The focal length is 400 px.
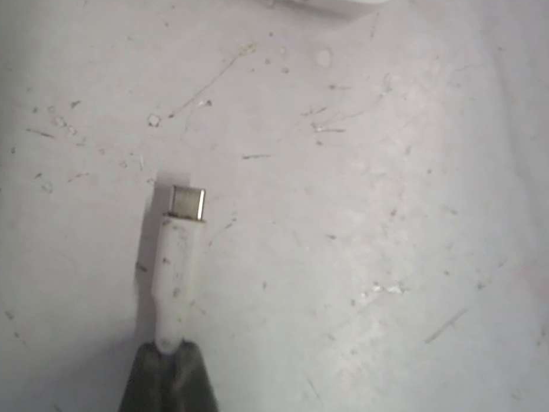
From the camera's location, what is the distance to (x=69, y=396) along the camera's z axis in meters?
0.10

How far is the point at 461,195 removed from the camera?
0.12m

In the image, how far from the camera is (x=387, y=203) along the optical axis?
112mm

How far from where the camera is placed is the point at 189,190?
0.325 ft

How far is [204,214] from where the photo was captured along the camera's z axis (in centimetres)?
10.1

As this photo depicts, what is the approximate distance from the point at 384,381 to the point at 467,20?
0.09m

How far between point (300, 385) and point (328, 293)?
0.02 meters

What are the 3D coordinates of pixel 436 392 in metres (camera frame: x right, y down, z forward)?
(0.038, 0.042, 0.119)

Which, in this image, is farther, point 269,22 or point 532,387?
point 532,387

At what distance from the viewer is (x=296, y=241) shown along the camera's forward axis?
0.352ft

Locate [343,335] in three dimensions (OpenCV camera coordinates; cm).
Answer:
(1.6, 2.9, 11.3)

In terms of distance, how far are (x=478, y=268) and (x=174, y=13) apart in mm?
98

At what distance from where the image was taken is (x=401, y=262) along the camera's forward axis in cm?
11.4

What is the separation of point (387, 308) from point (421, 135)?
0.04m

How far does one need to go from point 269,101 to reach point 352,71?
23mm

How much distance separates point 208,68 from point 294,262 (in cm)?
5.1

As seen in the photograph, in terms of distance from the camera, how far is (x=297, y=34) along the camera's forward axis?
102mm

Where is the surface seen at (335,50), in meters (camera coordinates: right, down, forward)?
(0.015, -0.037, 0.105)

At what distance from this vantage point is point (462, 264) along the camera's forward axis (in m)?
0.12

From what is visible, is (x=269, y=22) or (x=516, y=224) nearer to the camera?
(x=269, y=22)
